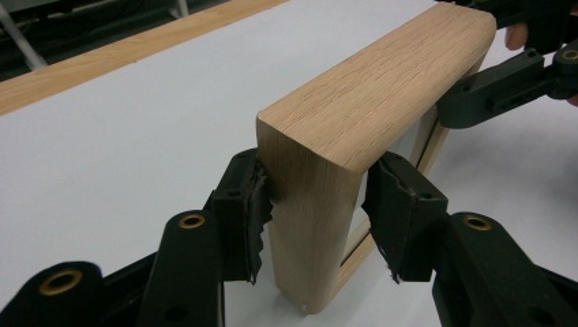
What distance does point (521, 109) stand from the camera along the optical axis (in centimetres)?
28.5

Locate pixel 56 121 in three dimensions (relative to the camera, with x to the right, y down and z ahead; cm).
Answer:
(-20.2, -3.6, 25.6)

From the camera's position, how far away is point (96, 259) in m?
0.181

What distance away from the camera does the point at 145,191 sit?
8.40 inches

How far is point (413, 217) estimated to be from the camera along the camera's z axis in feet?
0.226

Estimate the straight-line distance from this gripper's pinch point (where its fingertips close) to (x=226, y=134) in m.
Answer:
0.156

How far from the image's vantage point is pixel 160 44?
37.9 centimetres

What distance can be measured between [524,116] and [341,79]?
0.282 m

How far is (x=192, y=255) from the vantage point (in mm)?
60

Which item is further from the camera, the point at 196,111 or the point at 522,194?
the point at 196,111

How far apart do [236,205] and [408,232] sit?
0.042 meters

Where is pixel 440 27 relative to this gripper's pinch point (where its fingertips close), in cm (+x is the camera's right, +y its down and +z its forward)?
(5.2, -6.2, 0.8)

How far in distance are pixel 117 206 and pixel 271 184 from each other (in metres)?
0.160

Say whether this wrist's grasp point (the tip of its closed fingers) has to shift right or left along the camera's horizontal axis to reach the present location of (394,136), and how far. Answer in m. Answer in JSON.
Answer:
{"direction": "right", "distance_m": 0.019}

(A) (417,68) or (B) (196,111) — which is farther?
(B) (196,111)

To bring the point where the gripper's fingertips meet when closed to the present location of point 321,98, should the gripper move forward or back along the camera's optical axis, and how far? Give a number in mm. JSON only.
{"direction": "back", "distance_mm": 27}

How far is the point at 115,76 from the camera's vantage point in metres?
0.300

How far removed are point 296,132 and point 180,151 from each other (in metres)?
0.184

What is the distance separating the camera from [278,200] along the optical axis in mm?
97

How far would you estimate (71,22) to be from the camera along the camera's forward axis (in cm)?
162.7

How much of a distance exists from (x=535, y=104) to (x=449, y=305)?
12.63 inches

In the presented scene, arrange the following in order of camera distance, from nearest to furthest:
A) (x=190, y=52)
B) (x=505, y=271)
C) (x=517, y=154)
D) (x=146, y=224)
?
(x=505, y=271)
(x=146, y=224)
(x=517, y=154)
(x=190, y=52)

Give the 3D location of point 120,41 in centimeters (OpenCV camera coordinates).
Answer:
(-21.8, -15.9, 38.2)

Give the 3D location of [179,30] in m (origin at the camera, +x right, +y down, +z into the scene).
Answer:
(-0.149, -0.182, 0.403)

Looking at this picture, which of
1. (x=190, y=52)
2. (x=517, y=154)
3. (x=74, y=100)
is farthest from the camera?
(x=190, y=52)

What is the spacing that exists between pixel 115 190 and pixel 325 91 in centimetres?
19.0

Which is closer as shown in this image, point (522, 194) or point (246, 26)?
point (522, 194)
